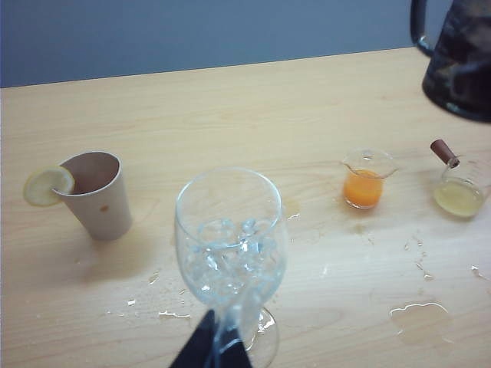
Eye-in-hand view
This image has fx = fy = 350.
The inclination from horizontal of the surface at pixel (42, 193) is 86 degrees.
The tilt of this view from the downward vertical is 45 degrees.
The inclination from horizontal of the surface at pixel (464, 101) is 84 degrees.
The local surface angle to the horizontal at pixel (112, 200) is 82 degrees.
